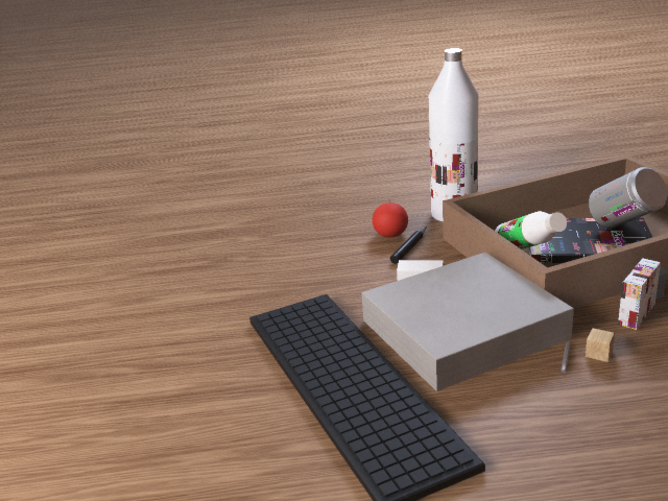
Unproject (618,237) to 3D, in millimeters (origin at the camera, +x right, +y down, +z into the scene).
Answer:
(480, -22, 1274)

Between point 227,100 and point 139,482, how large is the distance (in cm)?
159.0

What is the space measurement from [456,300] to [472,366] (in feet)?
0.394

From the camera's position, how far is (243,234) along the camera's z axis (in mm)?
1445

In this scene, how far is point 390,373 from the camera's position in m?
0.993

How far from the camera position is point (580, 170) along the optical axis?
1.401 metres

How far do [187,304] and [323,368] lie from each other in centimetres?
31.8

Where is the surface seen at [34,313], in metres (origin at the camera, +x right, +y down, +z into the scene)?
(-0.492, 0.104, 1.241)

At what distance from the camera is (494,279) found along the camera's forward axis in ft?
3.675

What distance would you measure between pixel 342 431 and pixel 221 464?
148 mm

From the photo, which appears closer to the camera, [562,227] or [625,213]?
[562,227]

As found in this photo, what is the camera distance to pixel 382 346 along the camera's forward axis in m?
1.079

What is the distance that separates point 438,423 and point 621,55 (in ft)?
6.123

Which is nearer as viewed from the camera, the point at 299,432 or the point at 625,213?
the point at 299,432

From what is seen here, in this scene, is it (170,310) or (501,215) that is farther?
(501,215)

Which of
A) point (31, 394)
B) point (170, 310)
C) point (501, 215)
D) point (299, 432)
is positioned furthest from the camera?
point (501, 215)

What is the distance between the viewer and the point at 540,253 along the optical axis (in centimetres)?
124.7

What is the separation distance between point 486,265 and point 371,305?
0.199m

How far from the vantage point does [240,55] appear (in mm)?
2818

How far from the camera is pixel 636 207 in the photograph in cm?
121.5

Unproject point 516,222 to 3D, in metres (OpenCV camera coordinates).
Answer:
(0.294, -0.045, 1.219)

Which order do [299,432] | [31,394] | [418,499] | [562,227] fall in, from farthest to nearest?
[562,227]
[31,394]
[299,432]
[418,499]

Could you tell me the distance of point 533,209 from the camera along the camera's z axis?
1.396 m
